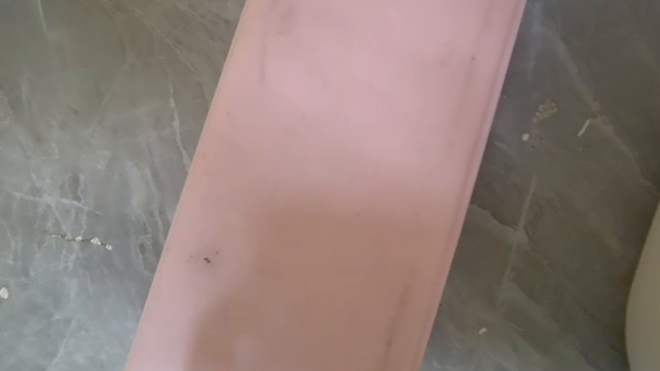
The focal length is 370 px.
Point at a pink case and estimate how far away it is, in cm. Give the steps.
Position in the image: (296, 293)
Edges: (197, 148), (459, 230)
Size in pixels = √((459 - 197)² + (230 - 148)²) = 275 px
Actual size ≈ 8.8 cm
Depth = focal length · actual size / size in pixels = 370 · 8.8 / 275 = 11.8 cm
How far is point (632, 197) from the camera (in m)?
0.144
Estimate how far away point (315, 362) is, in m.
0.116
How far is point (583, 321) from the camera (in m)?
0.142
